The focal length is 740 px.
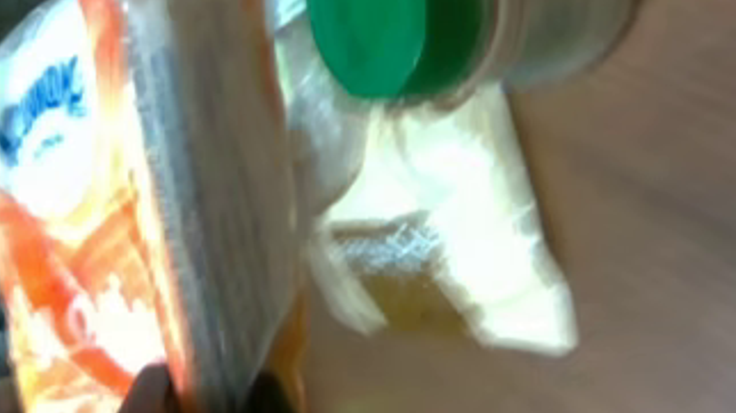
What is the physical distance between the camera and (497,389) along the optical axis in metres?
0.344

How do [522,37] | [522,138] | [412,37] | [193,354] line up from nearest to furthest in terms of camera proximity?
[193,354]
[412,37]
[522,37]
[522,138]

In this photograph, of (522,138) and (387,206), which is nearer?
(522,138)

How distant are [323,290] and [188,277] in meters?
0.384

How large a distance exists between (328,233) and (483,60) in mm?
157

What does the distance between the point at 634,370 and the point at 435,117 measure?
115mm

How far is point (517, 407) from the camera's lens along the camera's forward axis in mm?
335

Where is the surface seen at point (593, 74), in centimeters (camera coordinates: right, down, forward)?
(7.4, -4.5, 26.4)

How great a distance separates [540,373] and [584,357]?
0.026 m

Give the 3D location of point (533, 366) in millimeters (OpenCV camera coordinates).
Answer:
(64, 63, 321)

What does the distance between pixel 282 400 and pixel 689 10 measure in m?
0.197

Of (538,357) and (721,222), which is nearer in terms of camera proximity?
(721,222)

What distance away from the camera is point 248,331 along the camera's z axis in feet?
0.280

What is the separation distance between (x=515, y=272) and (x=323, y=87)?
120mm

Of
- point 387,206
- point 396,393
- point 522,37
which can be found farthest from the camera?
point 396,393

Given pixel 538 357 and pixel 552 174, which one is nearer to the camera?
pixel 552 174

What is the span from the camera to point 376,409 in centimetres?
43.7

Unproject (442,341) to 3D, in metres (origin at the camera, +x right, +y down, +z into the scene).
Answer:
(0.033, 0.063, 0.370)

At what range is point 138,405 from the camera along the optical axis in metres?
0.080

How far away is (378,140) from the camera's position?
1.064ft

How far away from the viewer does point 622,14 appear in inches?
9.80

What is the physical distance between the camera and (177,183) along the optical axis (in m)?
0.079

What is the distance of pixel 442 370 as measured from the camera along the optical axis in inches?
14.77
